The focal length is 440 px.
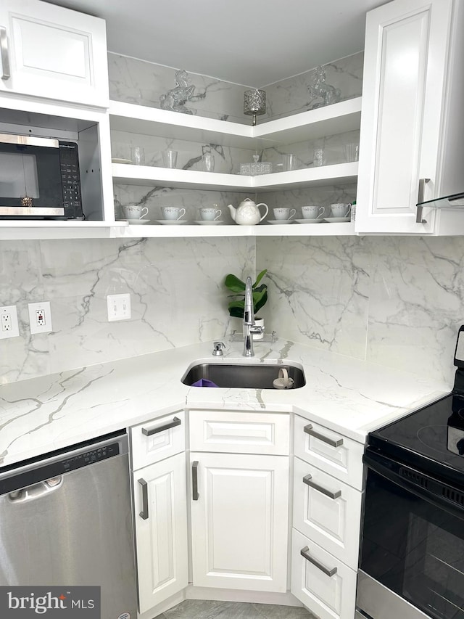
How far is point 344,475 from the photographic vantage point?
1485 mm

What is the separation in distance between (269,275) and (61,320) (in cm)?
117

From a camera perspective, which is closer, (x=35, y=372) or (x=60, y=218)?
(x=60, y=218)

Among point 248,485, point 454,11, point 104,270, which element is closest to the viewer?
point 454,11

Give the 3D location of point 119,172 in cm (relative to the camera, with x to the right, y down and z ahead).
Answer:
(-43, -52, 168)

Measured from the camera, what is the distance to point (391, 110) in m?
1.51

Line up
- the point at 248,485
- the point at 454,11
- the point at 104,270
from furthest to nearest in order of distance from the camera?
the point at 104,270 > the point at 248,485 > the point at 454,11

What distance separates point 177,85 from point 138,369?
4.19ft

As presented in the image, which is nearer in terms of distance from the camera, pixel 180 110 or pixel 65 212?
pixel 65 212

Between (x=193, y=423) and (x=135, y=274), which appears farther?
(x=135, y=274)

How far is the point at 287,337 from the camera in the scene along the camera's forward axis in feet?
8.10

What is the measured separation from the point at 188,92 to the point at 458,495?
5.97 ft

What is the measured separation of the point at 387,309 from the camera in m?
1.96

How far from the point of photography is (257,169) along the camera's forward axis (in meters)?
2.16

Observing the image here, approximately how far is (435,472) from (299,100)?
179cm

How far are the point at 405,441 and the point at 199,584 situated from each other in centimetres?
109

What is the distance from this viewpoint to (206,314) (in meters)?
2.42

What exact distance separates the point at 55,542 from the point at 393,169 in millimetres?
1658

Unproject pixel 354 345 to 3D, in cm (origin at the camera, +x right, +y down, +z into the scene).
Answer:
(59, 17, 212)

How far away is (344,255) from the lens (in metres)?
2.12

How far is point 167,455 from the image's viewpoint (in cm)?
164

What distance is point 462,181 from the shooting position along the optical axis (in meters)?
1.49

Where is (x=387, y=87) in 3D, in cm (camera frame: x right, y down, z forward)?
(53, -76, 151)
